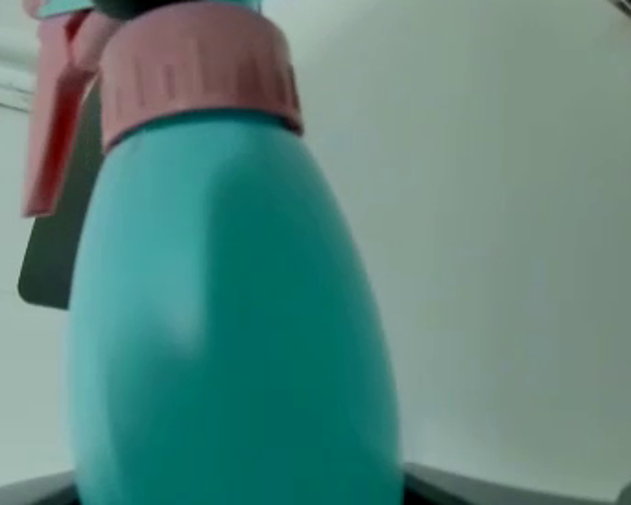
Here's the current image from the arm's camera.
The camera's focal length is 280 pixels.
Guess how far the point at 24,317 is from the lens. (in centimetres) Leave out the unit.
32.5
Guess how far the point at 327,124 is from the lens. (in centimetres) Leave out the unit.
37.1
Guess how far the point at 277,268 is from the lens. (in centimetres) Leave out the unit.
5.8
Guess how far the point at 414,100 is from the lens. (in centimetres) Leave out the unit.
30.8
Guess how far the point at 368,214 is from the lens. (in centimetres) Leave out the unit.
27.2
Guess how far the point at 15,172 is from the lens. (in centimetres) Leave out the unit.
40.2
